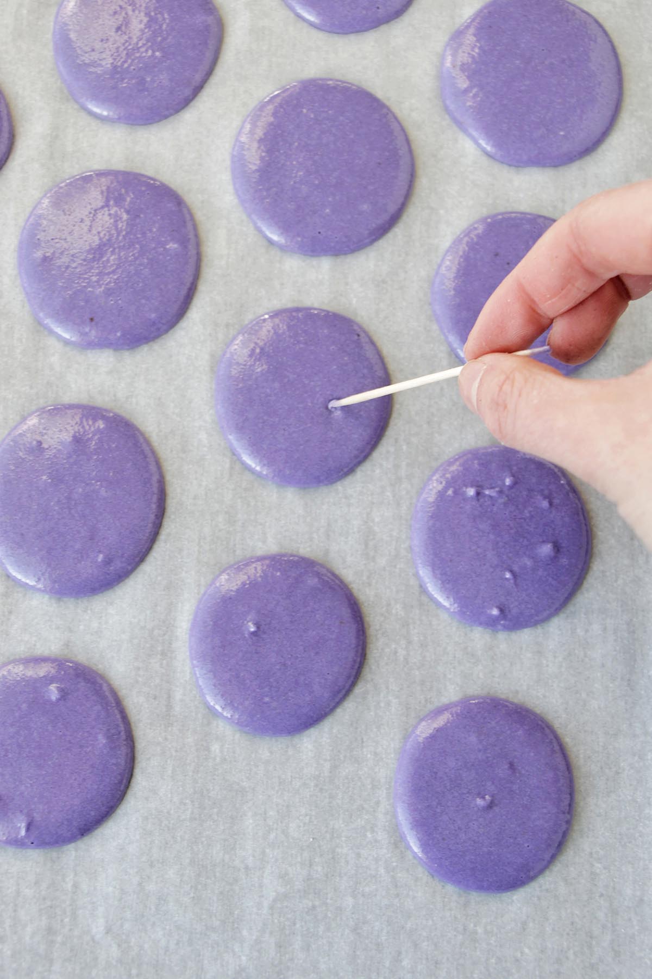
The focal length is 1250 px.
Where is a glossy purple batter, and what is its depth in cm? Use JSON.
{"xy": [484, 793], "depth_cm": 28.5}
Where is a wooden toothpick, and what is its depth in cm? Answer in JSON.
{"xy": [418, 382], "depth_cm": 27.5}
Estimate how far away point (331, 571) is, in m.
0.296
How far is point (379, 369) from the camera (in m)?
0.301
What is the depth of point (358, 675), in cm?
29.2
